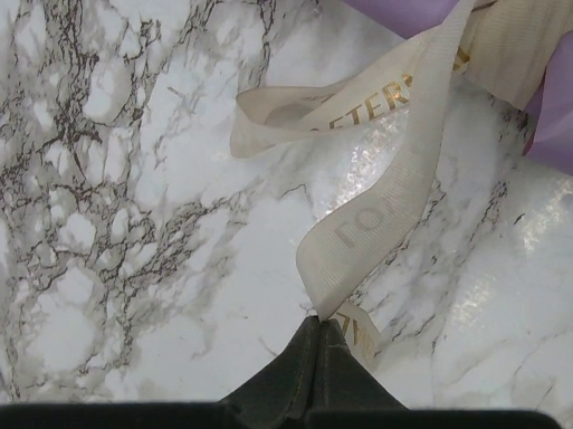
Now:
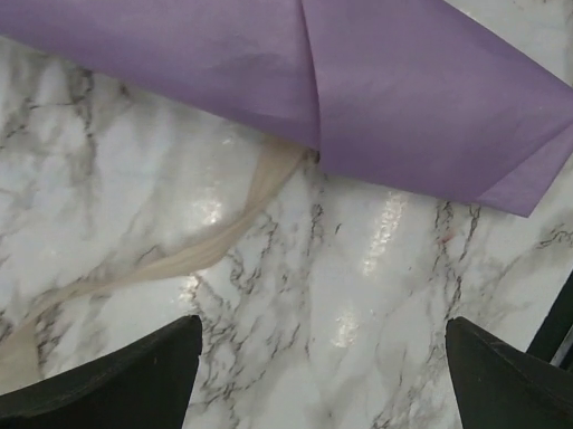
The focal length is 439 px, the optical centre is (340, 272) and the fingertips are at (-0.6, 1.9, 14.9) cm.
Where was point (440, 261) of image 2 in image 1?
out of view
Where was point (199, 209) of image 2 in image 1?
[362, 154]
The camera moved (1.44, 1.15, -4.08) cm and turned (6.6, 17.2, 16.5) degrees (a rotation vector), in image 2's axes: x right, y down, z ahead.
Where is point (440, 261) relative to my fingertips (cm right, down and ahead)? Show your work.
In image 1: out of view, so can't triangulate
Depth ≈ 27.3 cm
Right of the camera = (x − centre x) × depth ÷ focal length = (440 − 340) × 27.3 ÷ 439 = 6.2 cm
Down from the camera = (y − centre y) × depth ÷ focal length = (261 − 272) × 27.3 ÷ 439 = -0.7 cm
From the fingertips = (right, down, depth) − fingertips = (6.2, -0.7, 27.3) − (-0.6, 1.9, 14.9) = (6.8, -2.6, 12.4) cm
Is that point where the fingertips would close? no
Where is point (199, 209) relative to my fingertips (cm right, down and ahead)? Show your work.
In image 1: (362, 154)
Lens distortion: small
With the camera's turn undone = (362, 154) rotated by (-6.6, -17.2, -16.5) degrees = (202, 221)
Disparity in y = 221 − 209 = 12 px
Pixels from centre = 221 − 272 = -51 px
Depth = (focal length × move down − pixels from centre × move ahead) ÷ disparity = (439 × 1.15 − (-51) × (-4.08)) ÷ 12 = (504.85 − 208.08) ÷ 12 = 296.77 ÷ 12 = 24.7 cm
Right of the camera = (x − centre x) × depth ÷ focal length = (199 − 340) × 24.7 ÷ 439 = -7.9 cm
Down from the camera = (y − centre y) × depth ÷ focal length = (209 − 272) × 24.7 ÷ 439 = -3.5 cm
From the fingertips = (right, down, depth) − fingertips = (-7.9, -3.5, 24.7) − (-0.6, 1.9, 14.9) = (-7.3, -5.4, 9.8) cm
Is that point where the fingertips would close? no
